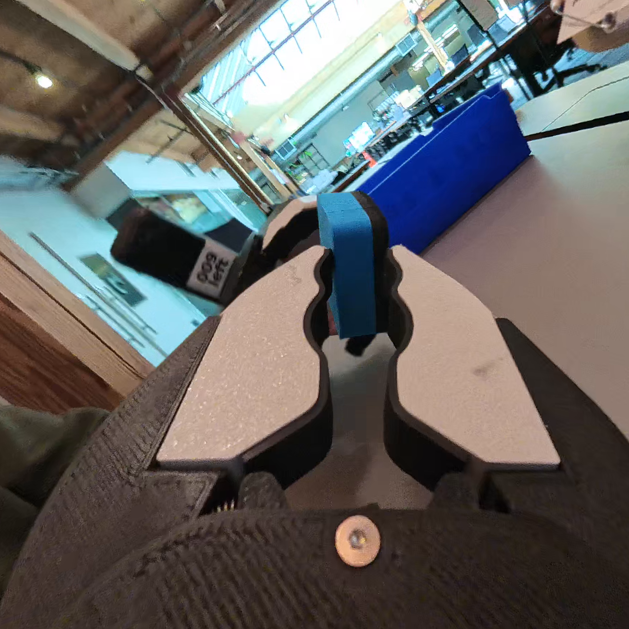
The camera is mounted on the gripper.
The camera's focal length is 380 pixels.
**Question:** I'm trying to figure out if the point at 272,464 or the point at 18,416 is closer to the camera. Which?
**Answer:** The point at 272,464

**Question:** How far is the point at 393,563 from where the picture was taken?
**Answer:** 5.1 centimeters

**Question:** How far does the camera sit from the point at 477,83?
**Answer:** 298.8 centimeters

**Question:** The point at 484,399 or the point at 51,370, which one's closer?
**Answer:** The point at 484,399

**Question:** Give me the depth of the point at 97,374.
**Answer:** 90.3 centimeters

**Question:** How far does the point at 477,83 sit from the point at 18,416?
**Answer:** 375.2 centimeters

